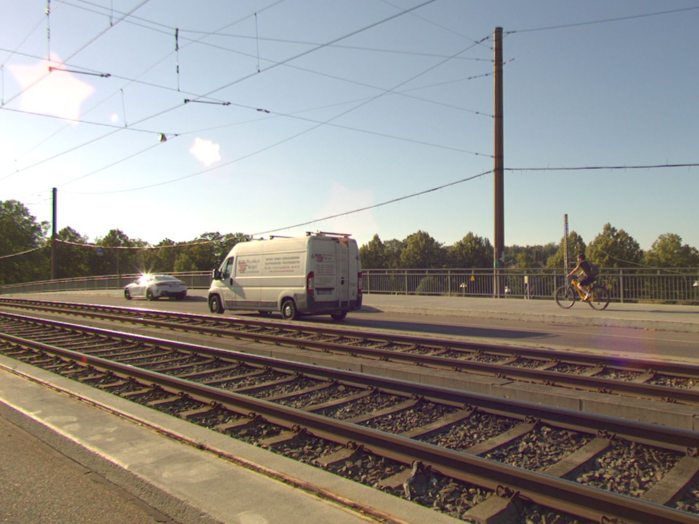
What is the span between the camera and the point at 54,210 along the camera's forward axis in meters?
66.5

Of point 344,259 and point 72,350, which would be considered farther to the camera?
point 344,259

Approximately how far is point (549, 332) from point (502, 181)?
1164 centimetres

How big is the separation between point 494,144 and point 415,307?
8.08 m

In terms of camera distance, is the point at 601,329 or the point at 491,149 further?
the point at 491,149

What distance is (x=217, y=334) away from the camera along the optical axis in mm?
11756

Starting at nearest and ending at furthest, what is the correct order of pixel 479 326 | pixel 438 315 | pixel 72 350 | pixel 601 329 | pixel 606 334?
pixel 72 350 → pixel 606 334 → pixel 601 329 → pixel 479 326 → pixel 438 315

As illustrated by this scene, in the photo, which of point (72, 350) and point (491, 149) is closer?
point (72, 350)

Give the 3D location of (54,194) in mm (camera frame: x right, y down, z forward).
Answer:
(-32368, -7312, 66592)

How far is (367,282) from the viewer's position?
15570 mm

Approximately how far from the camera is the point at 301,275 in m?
16.0

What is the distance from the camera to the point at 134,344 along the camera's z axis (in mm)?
10689

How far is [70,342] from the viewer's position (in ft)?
38.6

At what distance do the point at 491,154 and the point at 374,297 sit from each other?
10875 millimetres

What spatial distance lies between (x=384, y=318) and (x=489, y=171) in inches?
354

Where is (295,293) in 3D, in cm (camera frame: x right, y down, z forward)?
(-145, 85, 1612)

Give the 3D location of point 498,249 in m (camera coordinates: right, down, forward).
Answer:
(6.39, -0.53, 23.46)

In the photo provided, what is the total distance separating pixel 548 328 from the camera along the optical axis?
14367mm

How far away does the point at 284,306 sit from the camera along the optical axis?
16555 millimetres

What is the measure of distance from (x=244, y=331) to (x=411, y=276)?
14402mm

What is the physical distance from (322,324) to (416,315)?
7.02 metres

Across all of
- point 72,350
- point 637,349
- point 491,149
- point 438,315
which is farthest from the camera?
point 491,149

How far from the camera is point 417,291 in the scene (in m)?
26.2
